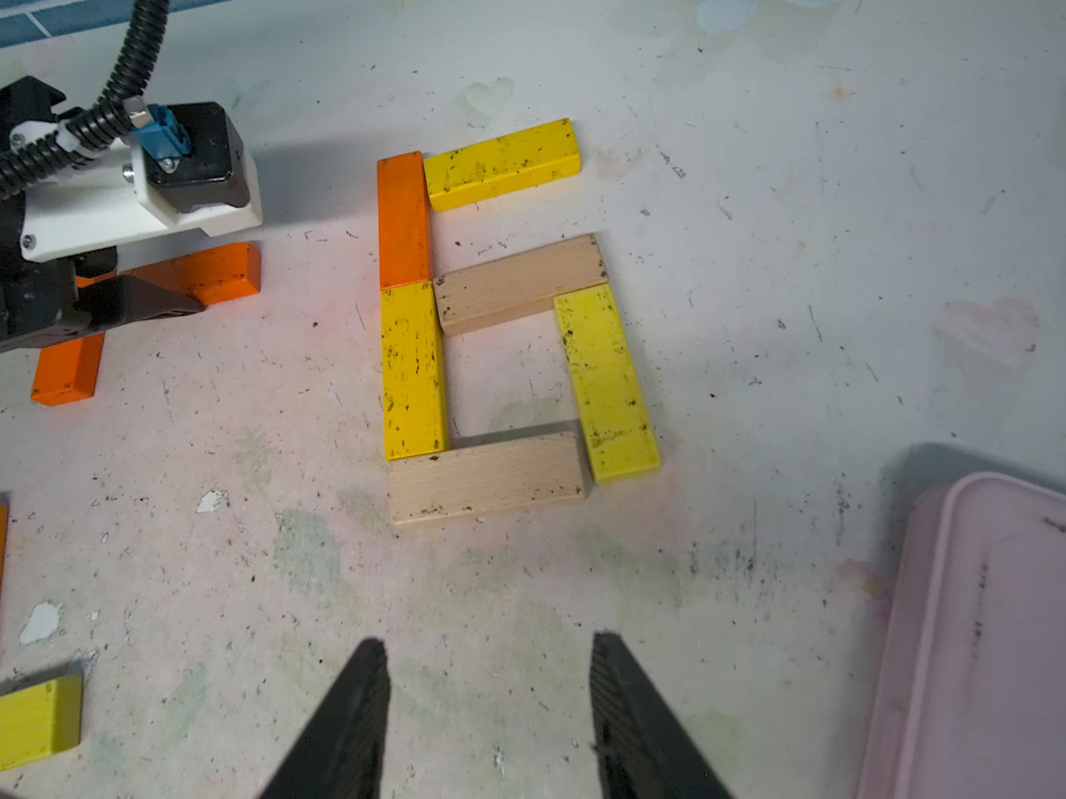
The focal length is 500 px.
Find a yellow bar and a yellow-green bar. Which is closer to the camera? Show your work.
Yellow bar: at (505, 164), depth ≈ 29.4 cm
Yellow-green bar: at (7, 732), depth ≈ 22.7 cm
Compare the depths: 22.7 < 29.4
Closer to the camera: yellow-green bar
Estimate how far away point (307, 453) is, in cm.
26.6
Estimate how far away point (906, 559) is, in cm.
19.7
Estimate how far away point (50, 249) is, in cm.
22.0
